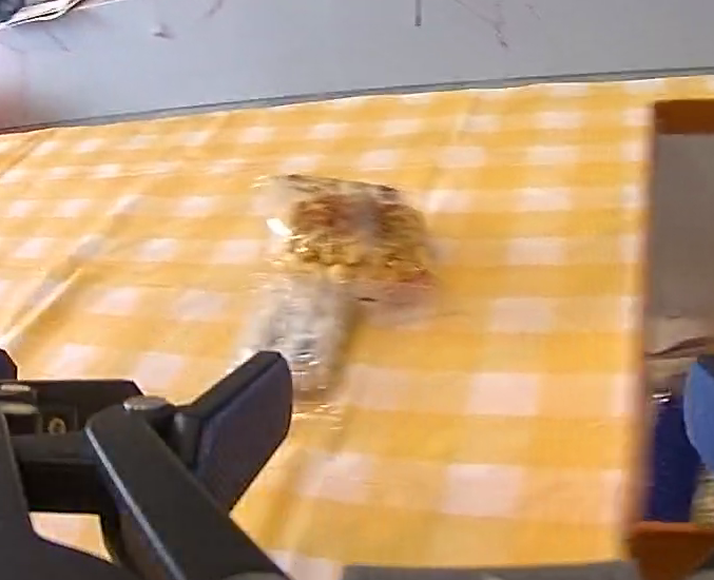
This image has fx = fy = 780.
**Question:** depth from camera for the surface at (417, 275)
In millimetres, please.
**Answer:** ~413 mm

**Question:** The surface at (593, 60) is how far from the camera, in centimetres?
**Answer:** ~151.8 cm

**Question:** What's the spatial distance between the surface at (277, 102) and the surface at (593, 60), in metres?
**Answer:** ~0.716 m

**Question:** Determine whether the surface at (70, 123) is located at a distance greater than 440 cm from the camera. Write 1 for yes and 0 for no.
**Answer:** 0

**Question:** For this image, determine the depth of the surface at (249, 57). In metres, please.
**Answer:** ~1.720 m

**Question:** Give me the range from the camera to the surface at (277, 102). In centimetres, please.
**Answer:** ~177.5 cm

